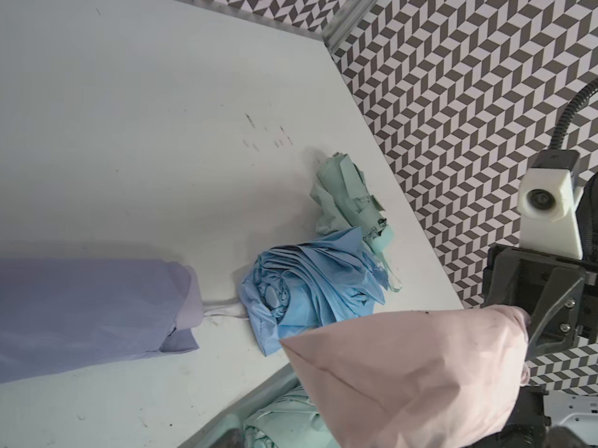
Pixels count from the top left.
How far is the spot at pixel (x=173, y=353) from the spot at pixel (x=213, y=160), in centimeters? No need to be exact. Approximately 22 cm.
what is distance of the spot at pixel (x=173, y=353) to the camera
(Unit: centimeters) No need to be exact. Approximately 30 cm.
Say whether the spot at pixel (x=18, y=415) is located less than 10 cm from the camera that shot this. No.
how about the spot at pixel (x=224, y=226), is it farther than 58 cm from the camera No.
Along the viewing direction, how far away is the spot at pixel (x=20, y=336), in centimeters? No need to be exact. Approximately 24 cm.
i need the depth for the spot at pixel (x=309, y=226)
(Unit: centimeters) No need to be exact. Approximately 47 cm.
